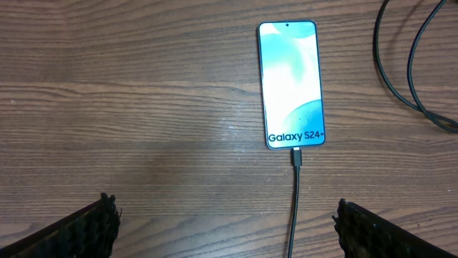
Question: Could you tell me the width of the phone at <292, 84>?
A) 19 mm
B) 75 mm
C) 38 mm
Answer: B

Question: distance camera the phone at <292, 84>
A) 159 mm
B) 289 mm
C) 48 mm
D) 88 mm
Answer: B

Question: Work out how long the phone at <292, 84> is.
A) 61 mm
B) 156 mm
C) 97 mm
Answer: B

